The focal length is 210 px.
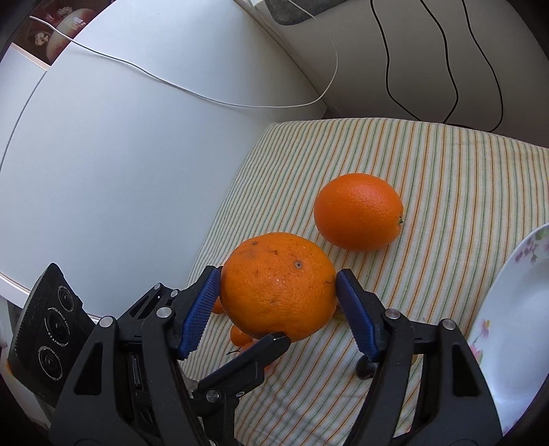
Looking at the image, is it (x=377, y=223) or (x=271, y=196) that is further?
(x=271, y=196)

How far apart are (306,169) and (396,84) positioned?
0.234 meters

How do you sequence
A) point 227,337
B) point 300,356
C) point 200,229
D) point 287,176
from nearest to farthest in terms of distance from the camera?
point 300,356 < point 227,337 < point 287,176 < point 200,229

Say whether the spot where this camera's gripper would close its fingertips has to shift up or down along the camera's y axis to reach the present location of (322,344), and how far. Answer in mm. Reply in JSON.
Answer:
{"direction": "down", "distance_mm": 68}

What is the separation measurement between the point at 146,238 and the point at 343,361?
0.293 meters

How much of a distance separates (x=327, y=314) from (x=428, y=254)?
0.295ft

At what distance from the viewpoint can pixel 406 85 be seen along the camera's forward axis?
0.247 m

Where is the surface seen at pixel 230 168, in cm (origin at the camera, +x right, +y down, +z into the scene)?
(-7.5, -8.0, 33.8)

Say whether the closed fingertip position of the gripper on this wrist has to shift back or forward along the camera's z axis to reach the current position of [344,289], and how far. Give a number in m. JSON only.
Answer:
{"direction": "back", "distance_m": 0.030}

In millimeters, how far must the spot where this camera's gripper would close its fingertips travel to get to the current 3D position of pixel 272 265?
27

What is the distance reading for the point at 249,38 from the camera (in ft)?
0.924

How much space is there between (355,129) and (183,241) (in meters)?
0.291

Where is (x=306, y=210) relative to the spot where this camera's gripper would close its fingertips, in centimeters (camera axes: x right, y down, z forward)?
(3.0, -4.4, 8.9)

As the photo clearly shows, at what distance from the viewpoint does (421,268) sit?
125 mm

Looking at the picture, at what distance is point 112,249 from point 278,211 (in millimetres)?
244

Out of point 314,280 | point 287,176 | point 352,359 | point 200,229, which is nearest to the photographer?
point 314,280

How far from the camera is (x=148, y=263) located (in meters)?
0.278

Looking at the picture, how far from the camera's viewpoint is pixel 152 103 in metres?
0.227

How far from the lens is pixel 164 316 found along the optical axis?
68 millimetres

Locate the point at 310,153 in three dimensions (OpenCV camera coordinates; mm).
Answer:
(42, -78, 247)

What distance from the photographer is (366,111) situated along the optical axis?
1.211 feet

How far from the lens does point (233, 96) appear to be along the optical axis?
0.303m

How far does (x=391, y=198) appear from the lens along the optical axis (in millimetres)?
122

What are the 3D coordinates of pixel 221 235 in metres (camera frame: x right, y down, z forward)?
(-0.078, 0.026, 0.296)

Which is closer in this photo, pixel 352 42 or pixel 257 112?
pixel 352 42

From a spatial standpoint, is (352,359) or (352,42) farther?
(352,42)

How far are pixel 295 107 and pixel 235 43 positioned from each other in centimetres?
18.0
